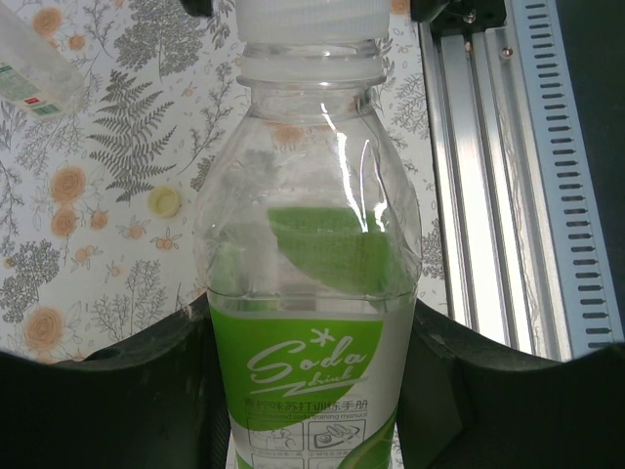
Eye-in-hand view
Input: What's the distance from my viewpoint to the white cap at (308, 18)?
Output: About 68 millimeters
Input: Can you tell me which is farther away, the yellow cap at (164, 202) or pixel (332, 430)?
Output: The yellow cap at (164, 202)
Input: Could you estimate how far pixel (567, 30) is from the camera?
Output: About 364 millimeters
Input: Guess how far pixel (550, 231) is from the lens.
Output: About 327 millimeters
